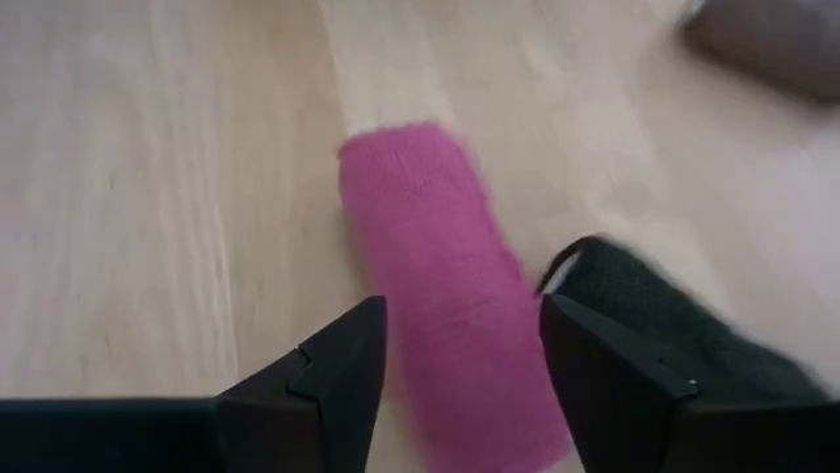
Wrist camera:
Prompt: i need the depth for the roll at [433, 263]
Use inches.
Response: About 5 inches.

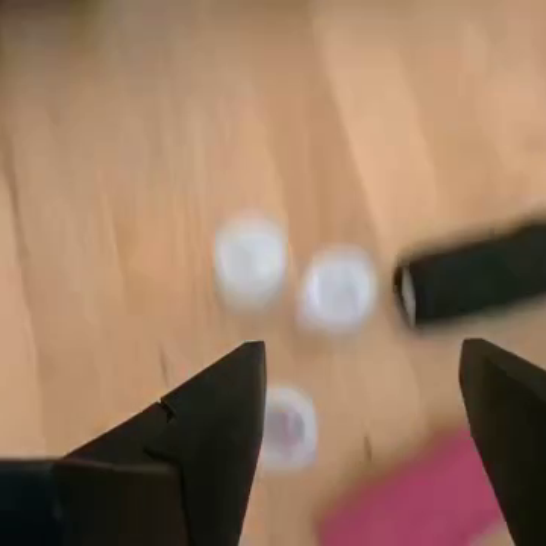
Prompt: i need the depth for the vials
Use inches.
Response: About 11 inches.

